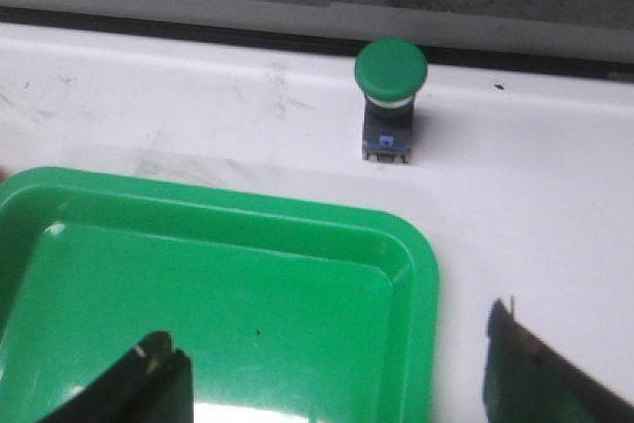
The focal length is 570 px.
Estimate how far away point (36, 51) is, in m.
0.409
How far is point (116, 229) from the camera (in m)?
0.349
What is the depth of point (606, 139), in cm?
36.0
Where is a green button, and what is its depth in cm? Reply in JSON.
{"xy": [390, 64], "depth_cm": 30.1}
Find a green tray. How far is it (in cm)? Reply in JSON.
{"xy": [297, 304], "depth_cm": 32.7}
